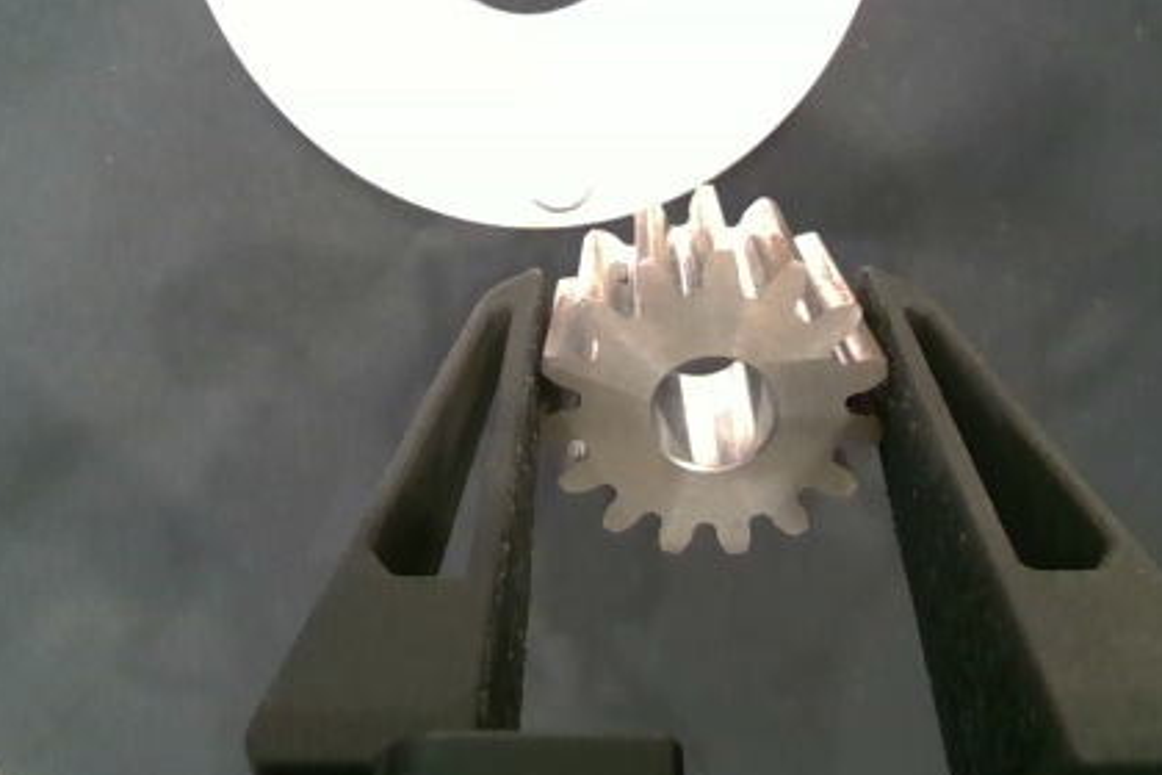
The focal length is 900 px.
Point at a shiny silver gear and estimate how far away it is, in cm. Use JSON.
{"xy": [709, 350], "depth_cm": 10.4}
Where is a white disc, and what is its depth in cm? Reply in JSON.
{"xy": [557, 117], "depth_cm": 19.0}
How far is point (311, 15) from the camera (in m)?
0.186
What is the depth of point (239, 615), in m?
0.249
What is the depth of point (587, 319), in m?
0.103
